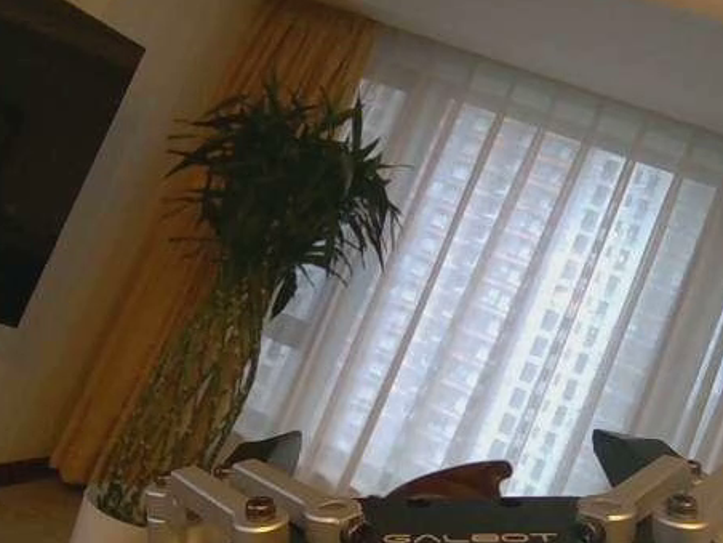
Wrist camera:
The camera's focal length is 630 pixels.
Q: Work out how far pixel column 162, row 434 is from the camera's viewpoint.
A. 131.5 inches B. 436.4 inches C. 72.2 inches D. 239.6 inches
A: C
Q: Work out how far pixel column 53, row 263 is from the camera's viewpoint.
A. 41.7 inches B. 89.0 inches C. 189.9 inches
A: B
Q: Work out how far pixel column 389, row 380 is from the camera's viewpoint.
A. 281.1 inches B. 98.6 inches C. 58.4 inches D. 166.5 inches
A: B
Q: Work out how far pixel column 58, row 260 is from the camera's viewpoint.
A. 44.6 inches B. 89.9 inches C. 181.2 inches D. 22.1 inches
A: B
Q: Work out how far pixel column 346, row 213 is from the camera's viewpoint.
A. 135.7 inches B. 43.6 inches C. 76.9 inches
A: C
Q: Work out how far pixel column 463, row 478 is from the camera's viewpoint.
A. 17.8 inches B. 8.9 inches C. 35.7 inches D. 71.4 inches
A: D
